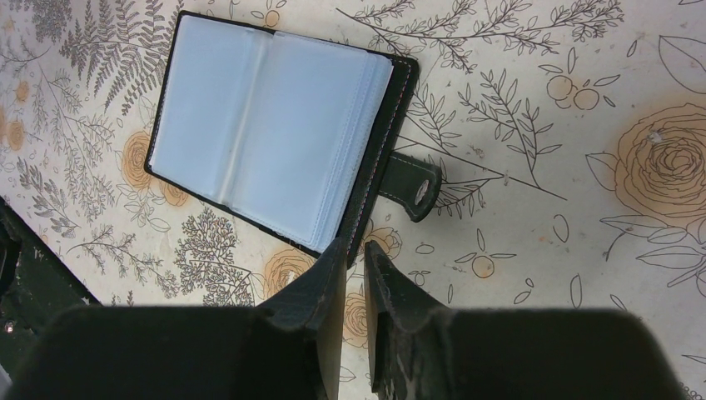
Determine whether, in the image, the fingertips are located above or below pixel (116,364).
above

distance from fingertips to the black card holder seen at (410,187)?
roughly 37 millimeters

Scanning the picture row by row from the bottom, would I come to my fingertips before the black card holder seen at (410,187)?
yes

